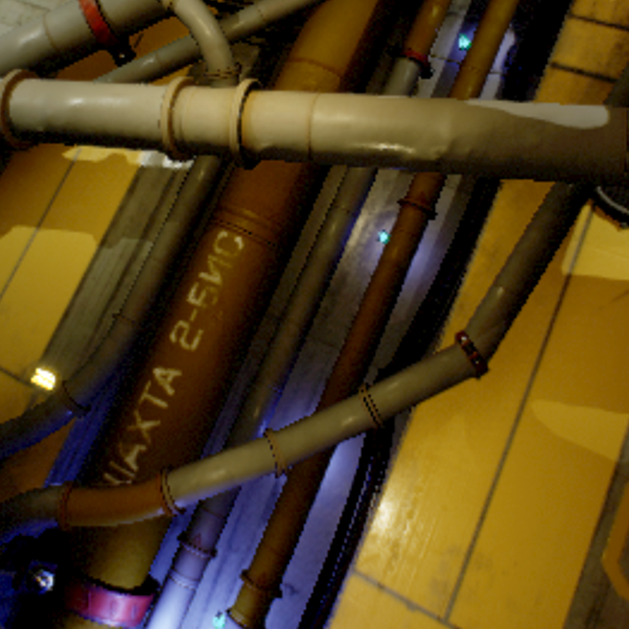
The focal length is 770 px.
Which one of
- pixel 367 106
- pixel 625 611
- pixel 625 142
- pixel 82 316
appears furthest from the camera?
pixel 82 316

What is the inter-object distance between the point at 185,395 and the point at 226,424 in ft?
2.25

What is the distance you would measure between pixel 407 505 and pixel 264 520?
126 cm

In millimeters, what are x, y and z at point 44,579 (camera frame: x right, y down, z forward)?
(-1872, 1741, 5681)

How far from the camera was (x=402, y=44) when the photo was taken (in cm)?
635

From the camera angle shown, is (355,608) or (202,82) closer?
(355,608)

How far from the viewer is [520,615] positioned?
5.45 metres

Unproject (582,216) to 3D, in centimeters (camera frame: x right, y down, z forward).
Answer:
(197, -77, 571)

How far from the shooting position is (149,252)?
622cm

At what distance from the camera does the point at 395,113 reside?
4876 mm

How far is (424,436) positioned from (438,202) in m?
1.93

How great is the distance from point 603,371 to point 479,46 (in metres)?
2.71

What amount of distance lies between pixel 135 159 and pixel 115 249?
839mm

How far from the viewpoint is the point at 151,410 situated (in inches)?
235

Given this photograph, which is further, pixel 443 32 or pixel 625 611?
pixel 443 32

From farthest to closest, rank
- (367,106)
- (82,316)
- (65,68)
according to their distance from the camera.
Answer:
(65,68) → (82,316) → (367,106)

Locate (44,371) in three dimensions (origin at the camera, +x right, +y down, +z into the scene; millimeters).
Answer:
(-2236, 415, 6445)

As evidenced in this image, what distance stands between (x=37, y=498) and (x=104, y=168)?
2.79 metres

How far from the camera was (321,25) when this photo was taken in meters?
6.18

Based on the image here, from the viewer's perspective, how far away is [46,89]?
5574 millimetres

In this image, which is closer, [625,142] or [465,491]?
[625,142]

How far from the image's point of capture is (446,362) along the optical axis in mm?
5381

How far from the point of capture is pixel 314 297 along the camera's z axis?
6.16 metres
